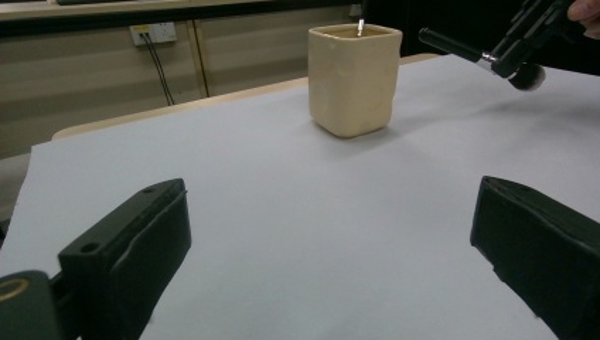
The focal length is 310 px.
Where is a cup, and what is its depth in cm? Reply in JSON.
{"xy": [353, 60], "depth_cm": 29.7}
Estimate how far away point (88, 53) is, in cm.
118.5
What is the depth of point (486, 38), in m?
1.130
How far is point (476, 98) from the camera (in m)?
0.448
